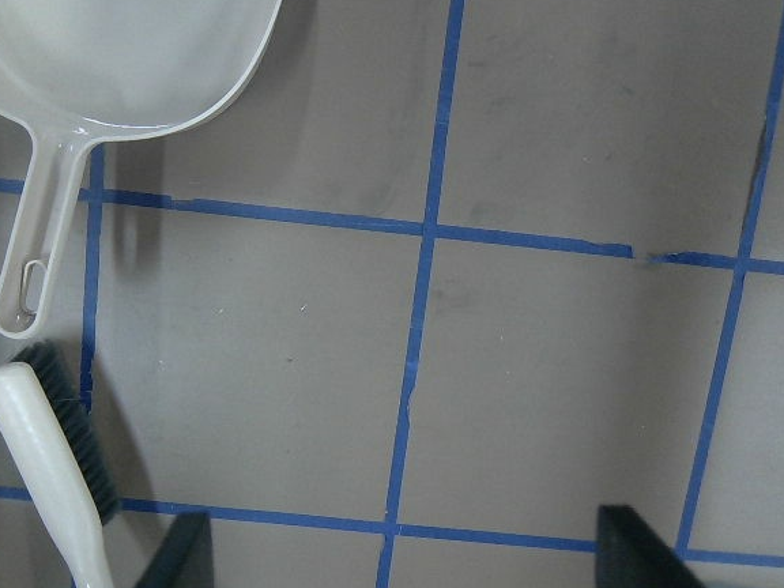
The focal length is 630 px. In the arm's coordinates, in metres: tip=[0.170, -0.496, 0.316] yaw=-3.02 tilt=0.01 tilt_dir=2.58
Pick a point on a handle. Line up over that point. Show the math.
Handle: pixel (30, 268)
Where the gripper would land: (369, 330)
Offset right in the picture ≈ -0.209 m
Offset up in the picture ≈ 0.055 m
Picture right, in the arm's axes = (cos(yaw), sin(yaw)) = (cos(-3.02), sin(-3.02)) = (-0.993, -0.121)
Picture up, in the arm's axes = (-sin(yaw), cos(yaw)) = (0.121, -0.993)
Move = offset right · picture right + offset up · picture up = -0.209 · (-0.993, -0.121) + 0.055 · (0.121, -0.993) = (0.214, -0.029) m
Goal = tip + move = (0.170, -0.496) + (0.214, -0.029) = (0.384, -0.525) m
Length of the move = √(0.214² + (-0.029)²) = 0.216 m
Lined up before the move (within 0.02 m)? 0.216 ≥ 0.02, so no
